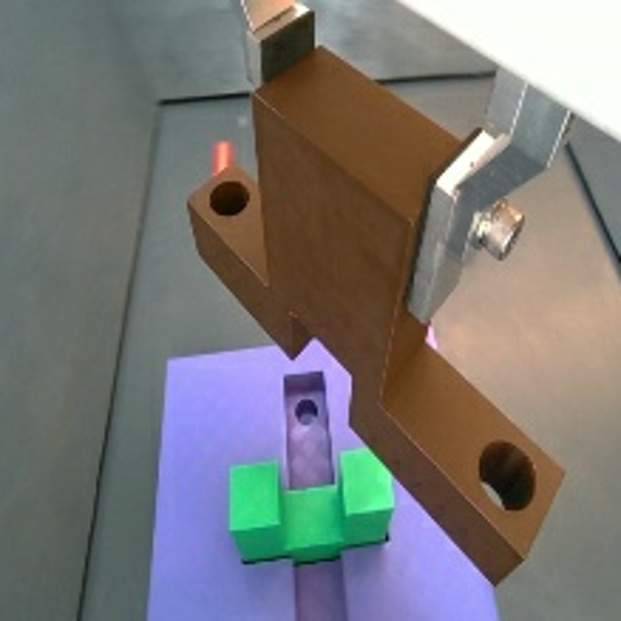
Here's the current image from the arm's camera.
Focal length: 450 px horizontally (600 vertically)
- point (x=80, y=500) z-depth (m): 0.371
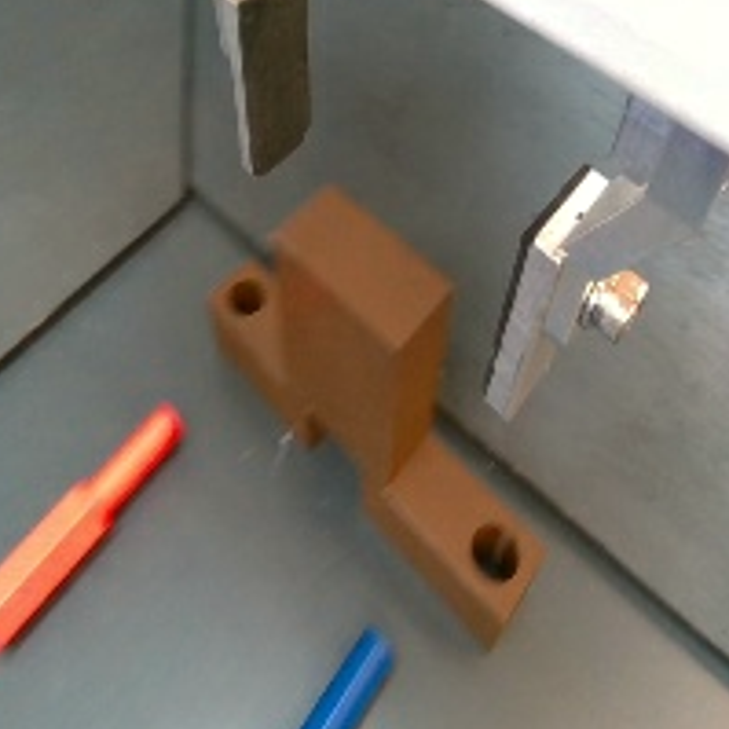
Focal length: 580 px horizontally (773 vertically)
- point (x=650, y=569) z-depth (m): 0.246
